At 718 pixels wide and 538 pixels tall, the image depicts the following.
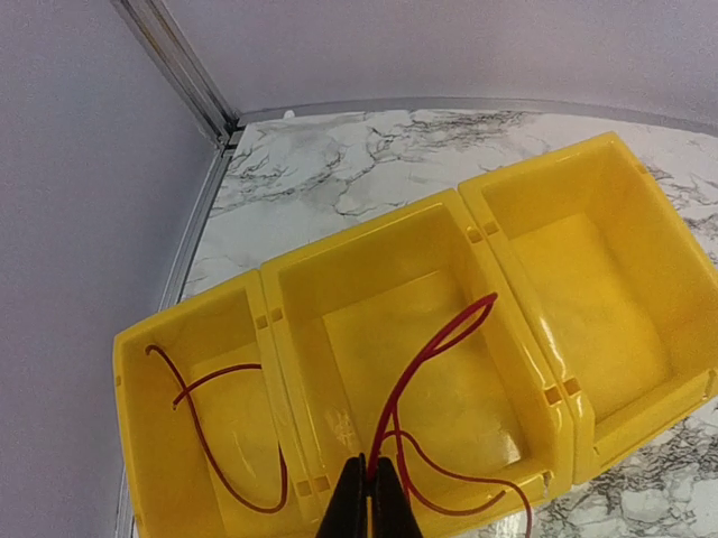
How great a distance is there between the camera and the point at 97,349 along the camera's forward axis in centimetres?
28.5

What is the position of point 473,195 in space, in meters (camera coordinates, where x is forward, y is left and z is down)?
(0.199, -0.059, -0.044)

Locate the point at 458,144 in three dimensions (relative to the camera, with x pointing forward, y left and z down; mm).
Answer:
(315, -82, -117)

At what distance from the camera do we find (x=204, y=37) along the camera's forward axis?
324 mm

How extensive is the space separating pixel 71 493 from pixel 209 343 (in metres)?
0.209

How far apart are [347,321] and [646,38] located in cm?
36.7

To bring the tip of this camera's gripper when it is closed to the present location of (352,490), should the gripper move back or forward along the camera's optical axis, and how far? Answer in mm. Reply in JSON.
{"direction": "back", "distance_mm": 19}

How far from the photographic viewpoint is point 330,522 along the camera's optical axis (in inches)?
2.45

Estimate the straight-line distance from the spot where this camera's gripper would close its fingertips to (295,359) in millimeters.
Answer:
99

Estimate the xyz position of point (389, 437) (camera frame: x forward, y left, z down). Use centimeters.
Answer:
(22.8, -1.5, 10.3)

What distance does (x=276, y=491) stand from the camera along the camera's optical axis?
0.749ft

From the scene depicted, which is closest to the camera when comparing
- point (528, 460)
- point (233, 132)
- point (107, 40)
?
point (528, 460)

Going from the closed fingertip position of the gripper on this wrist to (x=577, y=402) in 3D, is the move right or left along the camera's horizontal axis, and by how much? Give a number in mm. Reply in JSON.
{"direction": "right", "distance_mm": 93}

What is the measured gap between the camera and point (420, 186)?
30.5cm

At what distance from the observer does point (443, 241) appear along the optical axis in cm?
23.2

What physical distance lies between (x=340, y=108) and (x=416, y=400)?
303mm

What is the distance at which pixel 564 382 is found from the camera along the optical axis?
150mm

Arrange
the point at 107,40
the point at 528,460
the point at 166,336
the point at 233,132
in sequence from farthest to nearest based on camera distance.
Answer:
1. the point at 233,132
2. the point at 107,40
3. the point at 166,336
4. the point at 528,460

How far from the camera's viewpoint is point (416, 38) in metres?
0.303

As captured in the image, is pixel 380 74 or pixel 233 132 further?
pixel 233 132

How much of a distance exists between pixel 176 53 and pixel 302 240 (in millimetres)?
264

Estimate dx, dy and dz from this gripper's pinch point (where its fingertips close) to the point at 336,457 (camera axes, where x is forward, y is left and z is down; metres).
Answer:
(0.081, 0.016, 0.037)

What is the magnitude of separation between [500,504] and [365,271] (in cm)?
16.0

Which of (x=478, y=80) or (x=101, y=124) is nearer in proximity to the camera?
(x=101, y=124)

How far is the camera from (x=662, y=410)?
6.29 inches

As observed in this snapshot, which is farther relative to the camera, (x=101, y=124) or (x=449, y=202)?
(x=101, y=124)

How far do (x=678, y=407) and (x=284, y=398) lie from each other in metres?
0.224
